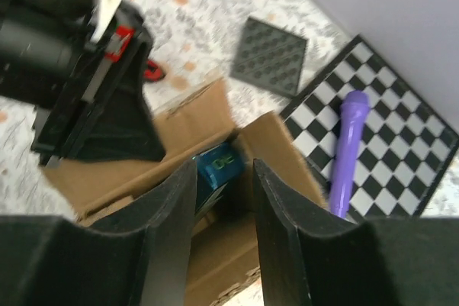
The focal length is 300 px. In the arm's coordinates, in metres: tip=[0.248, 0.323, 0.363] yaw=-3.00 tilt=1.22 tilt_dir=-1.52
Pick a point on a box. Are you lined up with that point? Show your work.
Box: pixel (199, 124)
Spot straight below the gripper: (176, 209)
Offset right in the image: about 0.000 m
Offset up in the image: about 0.057 m
Image right, in the arm's axes = (cos(yaw), sin(yaw)) = (cos(-3.00), sin(-3.00)) = (-0.990, -0.141)
Image up, in the arm's axes = (-sin(yaw), cos(yaw)) = (0.141, -0.990)
Move = offset right * image right + offset up * image up = 0.000 * (-0.990, -0.141) + 0.057 * (0.141, -0.990) = (0.008, -0.056) m
Target = tip + move = (0.248, 0.323) + (0.008, -0.056) = (0.256, 0.267) m
Distance to move = sqrt(0.008^2 + (-0.056)^2) = 0.057 m
Lined up (within 0.02 m)? 0.057 >= 0.02, so no
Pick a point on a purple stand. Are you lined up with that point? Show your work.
Purple stand: pixel (354, 107)
Spot straight below the gripper: (176, 209)
Offset right in the image: about 0.295 m
Offset up in the image: about 0.172 m
Image right, in the arm's axes = (cos(yaw), sin(yaw)) = (cos(-3.00), sin(-3.00)) = (-0.990, -0.141)
Image up, in the arm's axes = (-sin(yaw), cos(yaw)) = (0.141, -0.990)
Move = offset right * image right + offset up * image up = 0.295 * (-0.990, -0.141) + 0.172 * (0.141, -0.990) = (-0.268, -0.212) m
Target = tip + move = (0.248, 0.323) + (-0.268, -0.212) = (-0.020, 0.111) m
Distance to move = sqrt((-0.268)^2 + (-0.212)^2) = 0.342 m
Lined up (within 0.02 m)? 0.342 >= 0.02, so no
